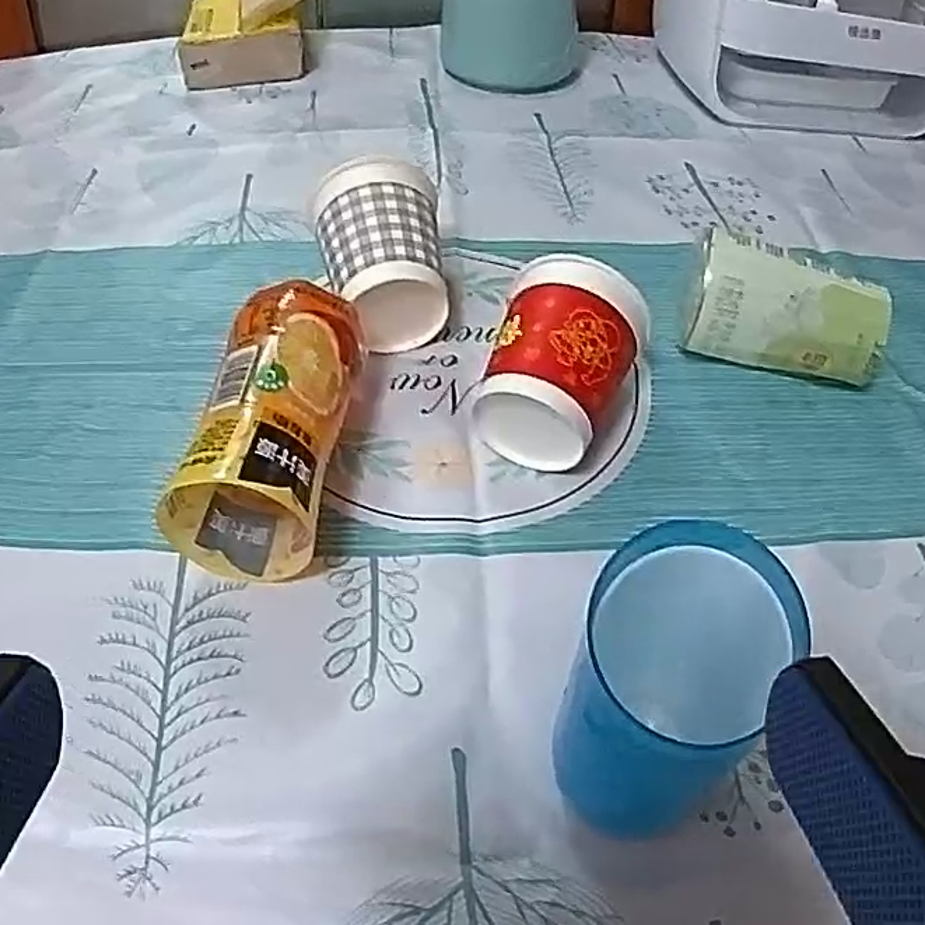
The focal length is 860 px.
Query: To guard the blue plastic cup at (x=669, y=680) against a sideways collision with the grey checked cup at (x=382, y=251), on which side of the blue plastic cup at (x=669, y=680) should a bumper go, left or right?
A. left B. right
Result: A.
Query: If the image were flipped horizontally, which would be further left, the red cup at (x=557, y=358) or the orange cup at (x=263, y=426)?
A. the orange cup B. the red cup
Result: B.
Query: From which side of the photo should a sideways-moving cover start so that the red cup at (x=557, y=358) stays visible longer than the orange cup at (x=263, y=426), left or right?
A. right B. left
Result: B.
